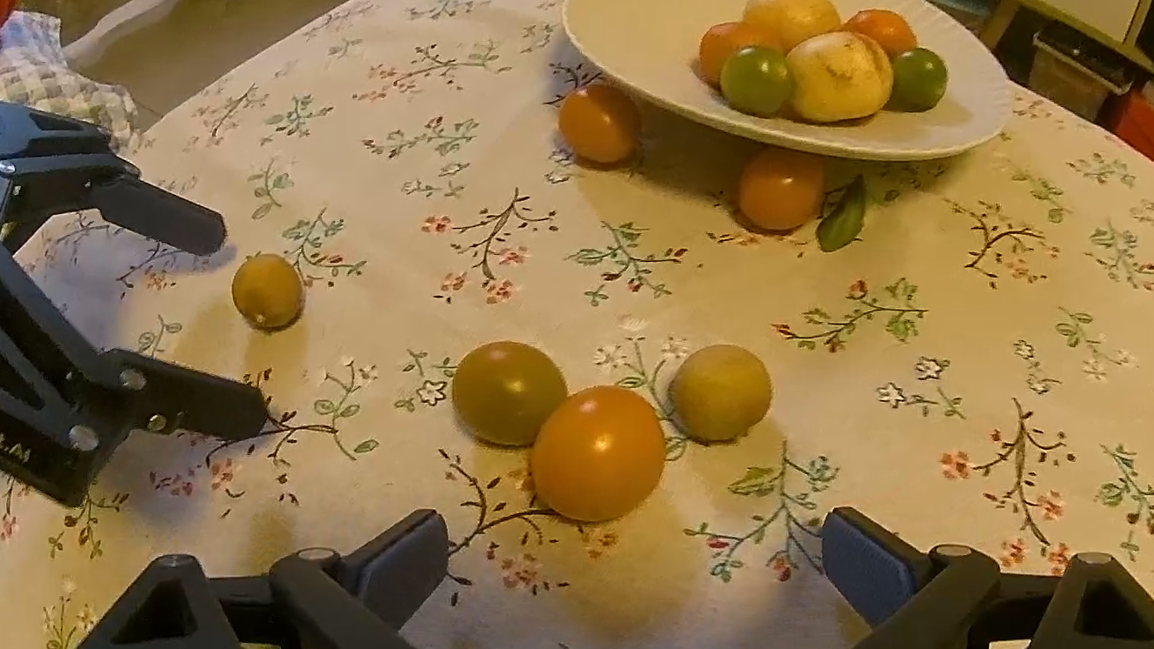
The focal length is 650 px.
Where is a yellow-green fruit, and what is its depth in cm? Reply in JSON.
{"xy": [510, 391], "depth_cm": 16.9}
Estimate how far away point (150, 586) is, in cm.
6.5
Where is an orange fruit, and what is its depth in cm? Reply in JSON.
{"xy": [597, 452], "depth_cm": 15.5}
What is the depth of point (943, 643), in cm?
6.6
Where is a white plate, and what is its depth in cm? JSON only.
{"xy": [640, 10], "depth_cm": 28.6}
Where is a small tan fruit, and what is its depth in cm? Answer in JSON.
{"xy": [268, 290], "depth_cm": 19.1}
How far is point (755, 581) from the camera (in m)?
0.15
